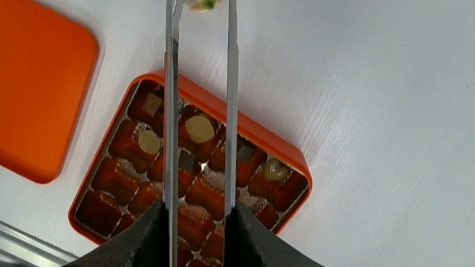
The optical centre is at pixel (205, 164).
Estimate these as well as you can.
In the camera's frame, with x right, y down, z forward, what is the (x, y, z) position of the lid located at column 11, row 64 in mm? (-204, -106, 352)
